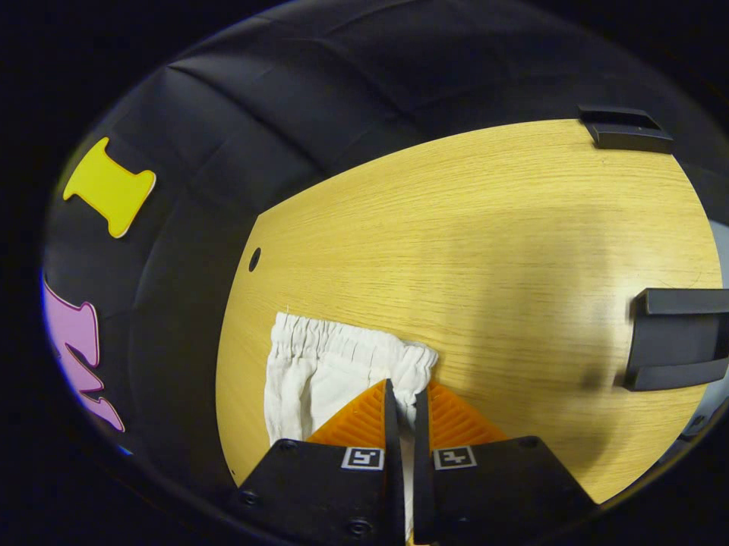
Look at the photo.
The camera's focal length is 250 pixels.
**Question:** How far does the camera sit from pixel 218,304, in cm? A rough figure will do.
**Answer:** 54 centimetres

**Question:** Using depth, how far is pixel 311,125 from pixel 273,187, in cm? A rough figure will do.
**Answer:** 22 centimetres

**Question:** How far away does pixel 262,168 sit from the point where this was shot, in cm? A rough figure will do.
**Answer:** 55 centimetres

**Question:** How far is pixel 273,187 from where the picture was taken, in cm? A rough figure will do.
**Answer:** 60 centimetres

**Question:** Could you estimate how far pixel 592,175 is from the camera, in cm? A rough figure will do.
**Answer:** 9 centimetres

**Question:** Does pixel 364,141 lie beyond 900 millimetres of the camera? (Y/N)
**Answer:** N

